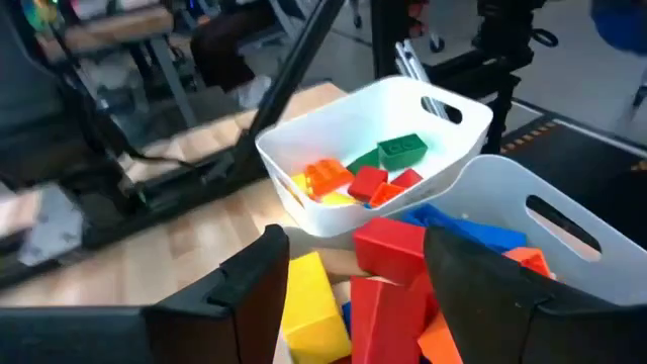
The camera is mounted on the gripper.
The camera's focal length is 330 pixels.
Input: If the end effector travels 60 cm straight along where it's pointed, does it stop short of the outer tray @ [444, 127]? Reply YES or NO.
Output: NO.
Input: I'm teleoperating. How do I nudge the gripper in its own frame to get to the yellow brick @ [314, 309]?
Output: Left by 1.7 cm; down by 6.8 cm; forward by 4.6 cm.
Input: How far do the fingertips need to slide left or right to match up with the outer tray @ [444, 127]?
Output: Right by 10.7 cm.
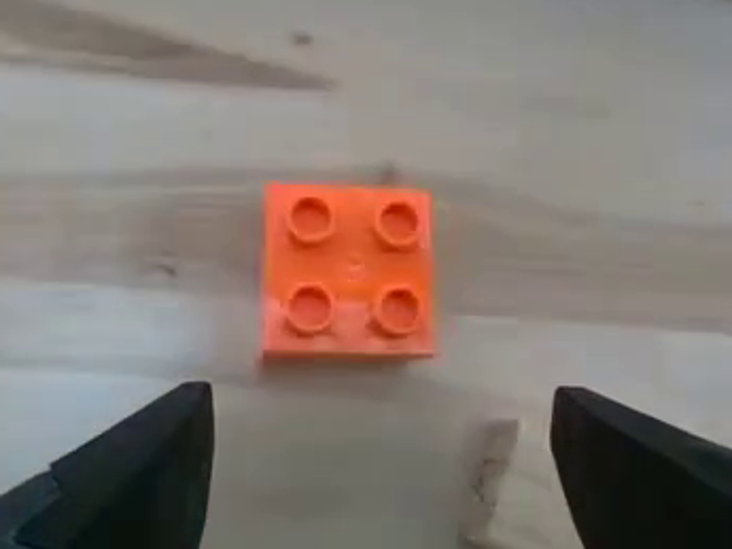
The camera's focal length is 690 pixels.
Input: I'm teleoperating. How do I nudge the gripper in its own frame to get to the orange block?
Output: Left by 0.6 cm; up by 1.3 cm; forward by 2.4 cm.
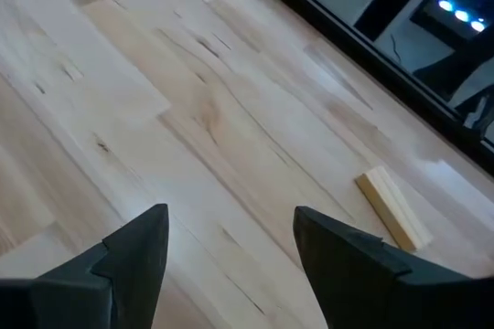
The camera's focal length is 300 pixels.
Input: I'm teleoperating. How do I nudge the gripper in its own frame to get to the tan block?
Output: Right by 14.7 cm; down by 7.9 cm; forward by 12.9 cm.
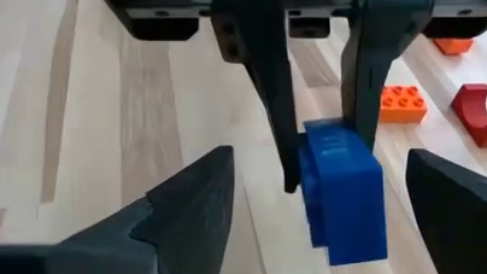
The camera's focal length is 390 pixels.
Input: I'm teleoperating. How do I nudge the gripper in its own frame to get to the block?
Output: Right by 0.7 cm; down by 1.6 cm; forward by 0.7 cm.
